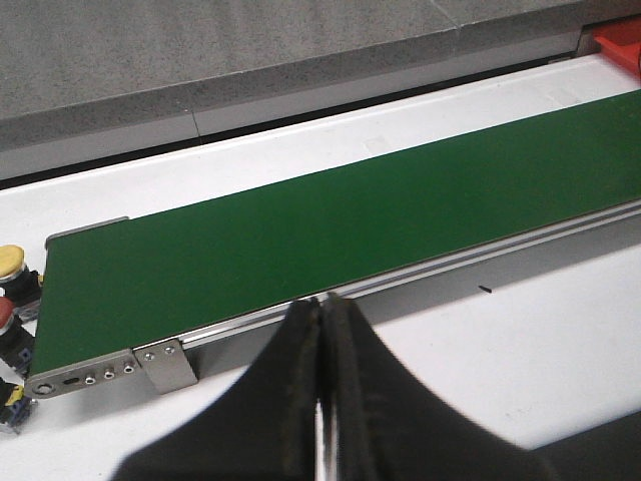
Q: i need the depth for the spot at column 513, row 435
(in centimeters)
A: 37.7 cm, roughly.
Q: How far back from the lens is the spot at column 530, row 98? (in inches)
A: 27.4 in.
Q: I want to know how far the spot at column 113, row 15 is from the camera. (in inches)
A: Depth: 30.8 in.
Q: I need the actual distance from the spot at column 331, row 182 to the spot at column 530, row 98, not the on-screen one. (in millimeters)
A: Best guess: 373 mm.
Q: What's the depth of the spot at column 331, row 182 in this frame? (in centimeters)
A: 49.5 cm, roughly.
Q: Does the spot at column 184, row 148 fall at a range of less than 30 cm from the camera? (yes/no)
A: no
